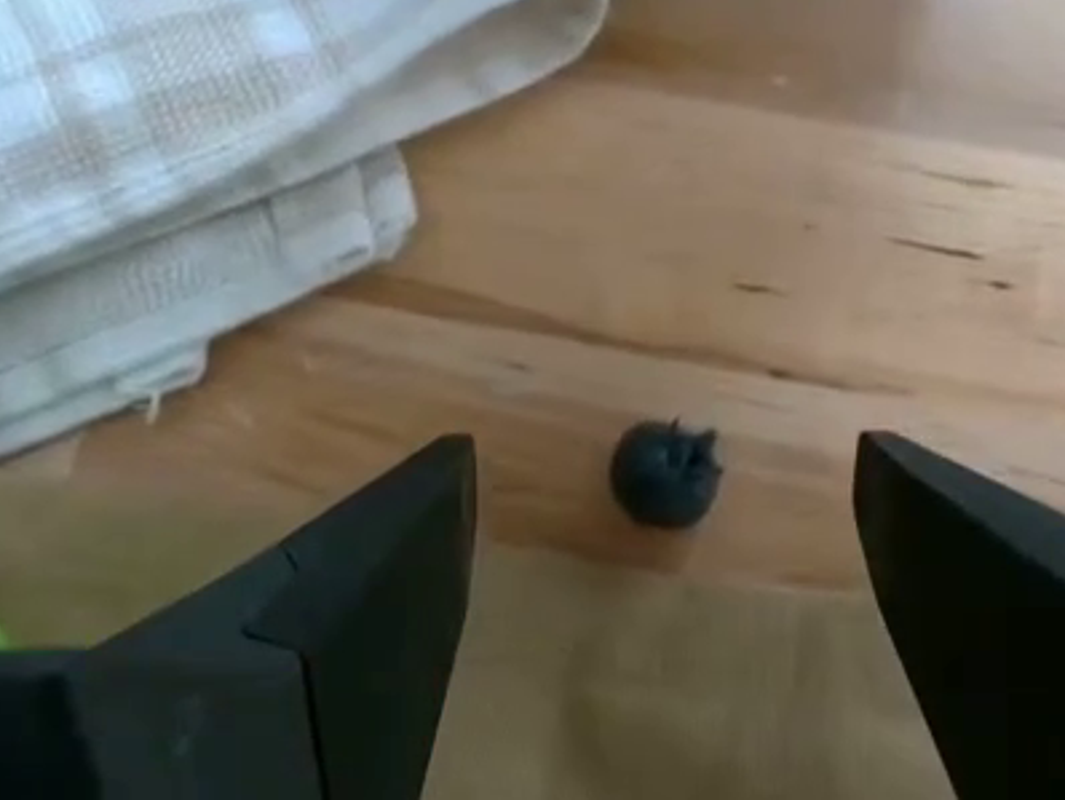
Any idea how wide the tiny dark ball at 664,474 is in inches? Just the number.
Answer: 0.6
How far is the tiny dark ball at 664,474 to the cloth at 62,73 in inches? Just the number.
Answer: 4.1
